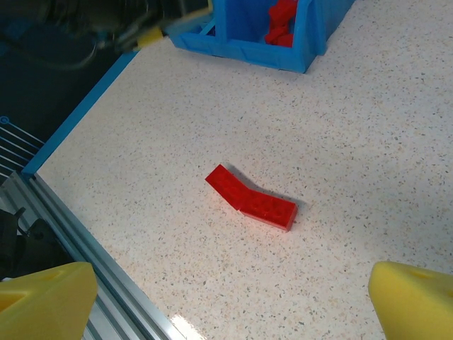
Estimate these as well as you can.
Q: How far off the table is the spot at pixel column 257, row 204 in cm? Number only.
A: 2.1
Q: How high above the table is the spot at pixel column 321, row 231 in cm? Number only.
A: 0.0
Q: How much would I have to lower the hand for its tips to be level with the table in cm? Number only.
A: 24.3
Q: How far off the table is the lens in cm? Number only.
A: 33.4
